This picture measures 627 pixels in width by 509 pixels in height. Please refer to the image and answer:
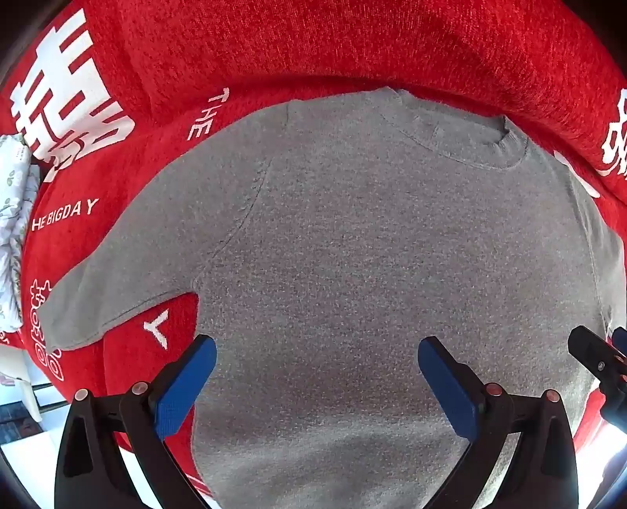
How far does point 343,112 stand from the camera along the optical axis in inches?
7.30

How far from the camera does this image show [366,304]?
0.495ft

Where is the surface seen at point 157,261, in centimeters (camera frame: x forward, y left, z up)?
(18.4, 14.0, 0.5)

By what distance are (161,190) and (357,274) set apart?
20.7 cm

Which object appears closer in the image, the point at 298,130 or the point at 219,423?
the point at 219,423

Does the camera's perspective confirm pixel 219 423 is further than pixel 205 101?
No

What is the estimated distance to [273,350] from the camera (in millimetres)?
151

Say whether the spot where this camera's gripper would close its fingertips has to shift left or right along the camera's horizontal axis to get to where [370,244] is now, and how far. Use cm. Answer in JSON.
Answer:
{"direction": "right", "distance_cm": 3.6}

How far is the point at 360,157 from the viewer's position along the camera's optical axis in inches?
6.73

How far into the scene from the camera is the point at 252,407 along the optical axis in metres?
0.14

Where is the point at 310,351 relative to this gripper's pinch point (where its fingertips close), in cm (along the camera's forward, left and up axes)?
(1.8, 0.3, -1.9)

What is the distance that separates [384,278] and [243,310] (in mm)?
95

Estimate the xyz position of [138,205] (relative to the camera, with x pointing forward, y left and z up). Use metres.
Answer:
(0.208, 0.194, 0.067)

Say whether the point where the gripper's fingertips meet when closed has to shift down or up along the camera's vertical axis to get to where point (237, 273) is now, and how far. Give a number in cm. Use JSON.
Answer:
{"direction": "up", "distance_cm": 3.0}

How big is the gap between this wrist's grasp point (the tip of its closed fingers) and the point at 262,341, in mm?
43

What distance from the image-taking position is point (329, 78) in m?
0.19

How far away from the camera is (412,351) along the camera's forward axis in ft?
0.47

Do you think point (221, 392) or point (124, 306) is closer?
point (221, 392)

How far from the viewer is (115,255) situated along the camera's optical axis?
0.650 feet

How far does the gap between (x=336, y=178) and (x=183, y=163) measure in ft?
0.52

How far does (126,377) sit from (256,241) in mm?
214

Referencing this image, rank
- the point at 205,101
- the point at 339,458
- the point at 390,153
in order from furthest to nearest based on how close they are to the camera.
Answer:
the point at 205,101 > the point at 390,153 > the point at 339,458

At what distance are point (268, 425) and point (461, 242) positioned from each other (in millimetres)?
183

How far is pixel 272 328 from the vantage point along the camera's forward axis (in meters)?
0.15

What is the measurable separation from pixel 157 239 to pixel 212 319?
101 mm

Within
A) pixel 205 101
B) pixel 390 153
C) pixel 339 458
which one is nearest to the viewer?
pixel 339 458

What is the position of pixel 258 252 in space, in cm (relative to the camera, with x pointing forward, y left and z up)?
(16.1, 3.9, 1.0)
